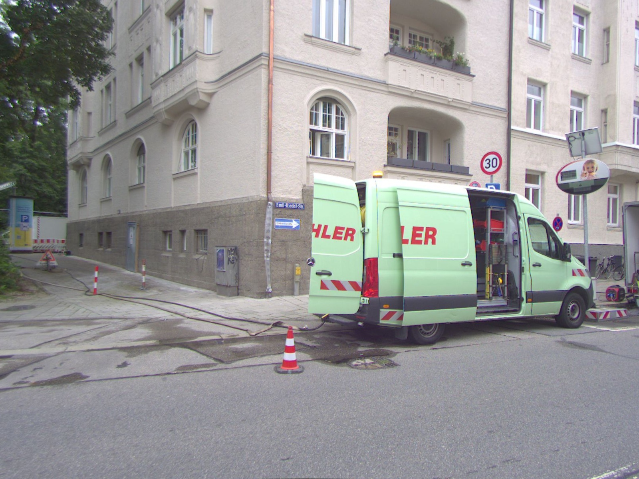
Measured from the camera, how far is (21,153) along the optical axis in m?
39.9

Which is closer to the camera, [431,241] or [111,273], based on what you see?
[431,241]

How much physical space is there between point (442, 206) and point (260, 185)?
6.10 meters

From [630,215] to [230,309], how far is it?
12.0 m

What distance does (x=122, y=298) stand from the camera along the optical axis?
35.8 feet

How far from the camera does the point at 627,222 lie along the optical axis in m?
11.9

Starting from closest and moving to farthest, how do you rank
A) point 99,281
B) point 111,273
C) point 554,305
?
point 554,305, point 99,281, point 111,273

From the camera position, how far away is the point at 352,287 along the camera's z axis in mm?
5888

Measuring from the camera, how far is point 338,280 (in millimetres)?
5772

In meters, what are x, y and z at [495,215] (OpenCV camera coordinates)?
(3.46, -0.45, 7.87)

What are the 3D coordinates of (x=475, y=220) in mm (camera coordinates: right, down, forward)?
(3029, -355, 7758)

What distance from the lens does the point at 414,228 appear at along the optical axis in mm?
6170

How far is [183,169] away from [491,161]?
1026 cm

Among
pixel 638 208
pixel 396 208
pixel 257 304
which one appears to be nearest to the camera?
pixel 396 208

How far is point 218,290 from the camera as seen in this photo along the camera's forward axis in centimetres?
1169

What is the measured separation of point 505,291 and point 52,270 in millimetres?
17877

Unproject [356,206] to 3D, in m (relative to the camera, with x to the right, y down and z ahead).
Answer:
(0.59, -0.50, 6.34)

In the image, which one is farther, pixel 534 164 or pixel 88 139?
pixel 88 139

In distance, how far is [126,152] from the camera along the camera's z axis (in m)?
18.9

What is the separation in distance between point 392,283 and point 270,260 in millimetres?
5747

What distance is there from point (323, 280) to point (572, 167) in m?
7.53

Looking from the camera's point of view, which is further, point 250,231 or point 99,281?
point 99,281

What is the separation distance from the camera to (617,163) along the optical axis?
18.1 m
